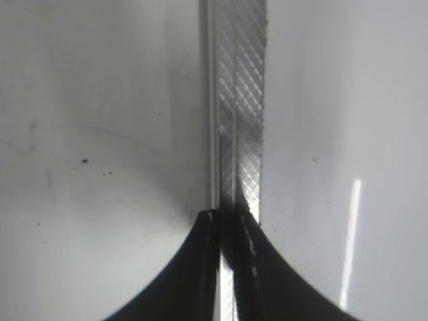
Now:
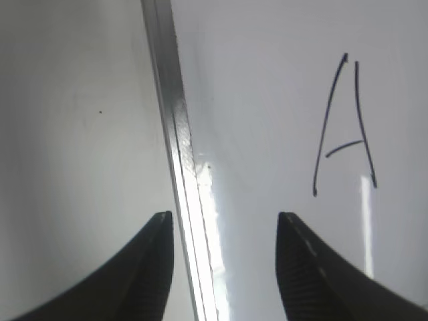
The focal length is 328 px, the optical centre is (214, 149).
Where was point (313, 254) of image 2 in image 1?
on the gripper
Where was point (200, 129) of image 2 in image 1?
[293, 211]
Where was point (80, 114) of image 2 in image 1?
[41, 165]
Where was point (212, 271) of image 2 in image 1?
out of view
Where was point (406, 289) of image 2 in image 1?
out of view
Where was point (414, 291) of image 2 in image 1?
out of view
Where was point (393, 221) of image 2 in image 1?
out of view
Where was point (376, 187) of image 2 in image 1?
out of view
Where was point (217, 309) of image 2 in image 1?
out of view
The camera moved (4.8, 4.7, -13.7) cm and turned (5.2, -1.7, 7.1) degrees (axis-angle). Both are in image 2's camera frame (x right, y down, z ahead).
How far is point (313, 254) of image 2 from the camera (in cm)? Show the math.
In image 1: it moves with the camera, so can't triangulate
Depth by eye ≈ 8.7 cm
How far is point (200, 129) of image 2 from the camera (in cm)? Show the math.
In image 1: (293, 211)
Lens distortion: small
With the camera's turn undone = (293, 211) rotated by (-5.2, 1.7, -7.1) degrees = (314, 232)
Disparity in x = 314 - 200 = 114 px
Pixels from centre = 314 - 214 = 100 px
Depth = (focal length × move right - pixels from centre × move ahead) / disparity = (328 × 4.8 - 100 × (-13.7)) / 114 = (1574.4 - (-1370)) / 114 = 2944.4 / 114 = 25.8 cm
